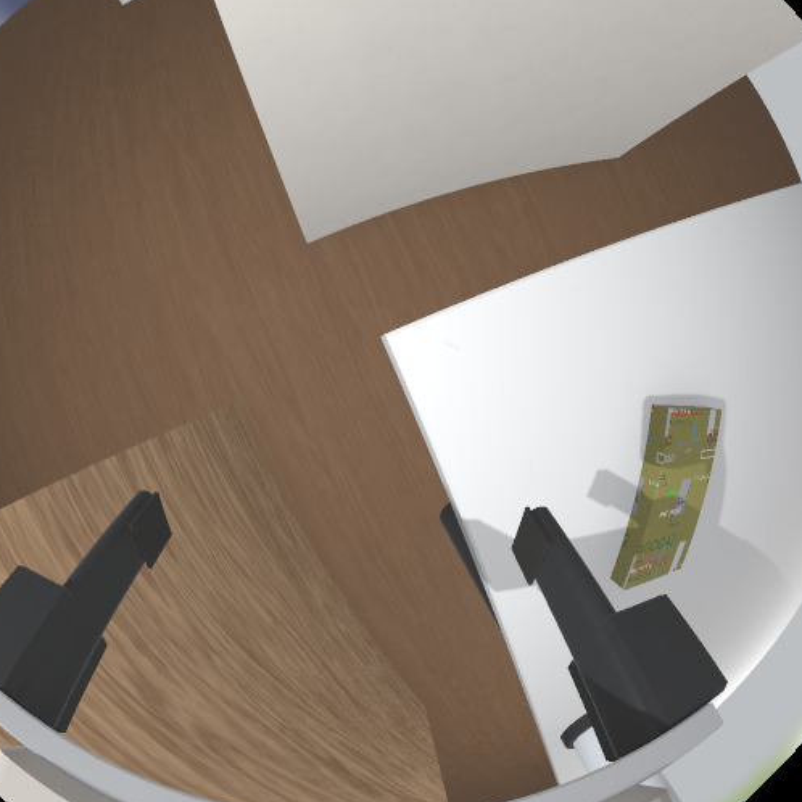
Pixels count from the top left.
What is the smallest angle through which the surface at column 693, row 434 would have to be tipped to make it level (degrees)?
0
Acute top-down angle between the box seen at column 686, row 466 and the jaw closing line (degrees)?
89
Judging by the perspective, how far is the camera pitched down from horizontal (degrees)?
79
